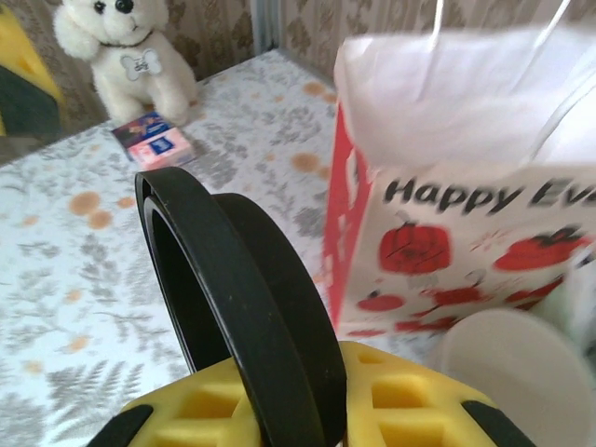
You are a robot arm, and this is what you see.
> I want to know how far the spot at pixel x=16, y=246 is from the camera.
About 44.2 centimetres.
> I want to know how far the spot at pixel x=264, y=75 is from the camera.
About 66.1 centimetres.
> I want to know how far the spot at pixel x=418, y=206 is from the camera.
About 18.8 centimetres.
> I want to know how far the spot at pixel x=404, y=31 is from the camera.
About 51.8 centimetres.
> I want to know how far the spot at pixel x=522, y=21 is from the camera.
About 39.8 centimetres.
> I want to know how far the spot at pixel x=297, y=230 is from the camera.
About 46.2 centimetres.
